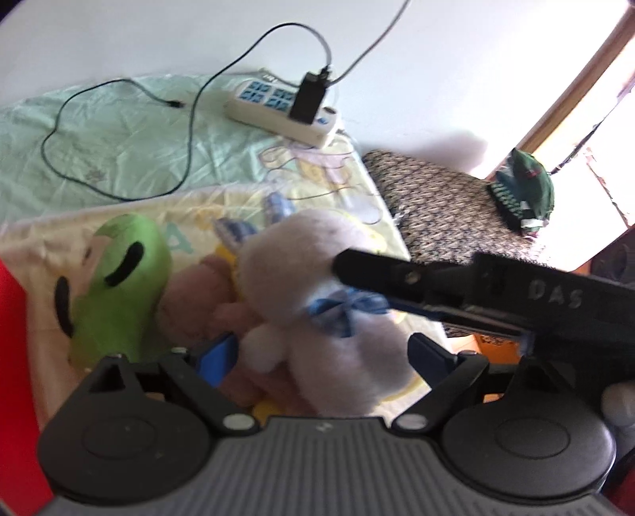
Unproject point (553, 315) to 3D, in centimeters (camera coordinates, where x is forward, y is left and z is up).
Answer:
(7.7, -7.6, -1.7)

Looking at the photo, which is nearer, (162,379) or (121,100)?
(162,379)

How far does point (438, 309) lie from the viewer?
10.9 cm

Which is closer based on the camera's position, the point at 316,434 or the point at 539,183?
the point at 316,434

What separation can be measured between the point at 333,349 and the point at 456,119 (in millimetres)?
858

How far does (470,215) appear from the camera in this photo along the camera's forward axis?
75.0cm

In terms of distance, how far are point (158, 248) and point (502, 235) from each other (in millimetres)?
890

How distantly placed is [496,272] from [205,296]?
0.17 m

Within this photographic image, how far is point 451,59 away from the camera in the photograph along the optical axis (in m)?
0.54

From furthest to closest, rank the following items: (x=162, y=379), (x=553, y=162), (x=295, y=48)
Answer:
(x=553, y=162), (x=295, y=48), (x=162, y=379)

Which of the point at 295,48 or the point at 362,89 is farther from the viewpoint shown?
the point at 362,89

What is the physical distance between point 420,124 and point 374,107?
0.17 meters

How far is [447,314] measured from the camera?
0.11m

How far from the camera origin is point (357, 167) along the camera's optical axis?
0.43 metres

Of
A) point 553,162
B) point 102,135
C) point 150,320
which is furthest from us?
point 553,162

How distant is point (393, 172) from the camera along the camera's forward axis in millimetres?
693

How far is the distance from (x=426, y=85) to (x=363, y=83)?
0.18 meters

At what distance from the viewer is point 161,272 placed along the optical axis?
0.591ft

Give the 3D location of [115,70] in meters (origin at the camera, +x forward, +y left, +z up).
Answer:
(0.325, 0.366, 0.338)

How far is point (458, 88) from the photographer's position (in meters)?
0.63

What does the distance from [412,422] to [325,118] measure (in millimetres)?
432

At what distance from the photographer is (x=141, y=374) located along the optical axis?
0.08 m

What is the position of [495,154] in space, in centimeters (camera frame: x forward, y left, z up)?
(96.2, -65.9, 43.3)
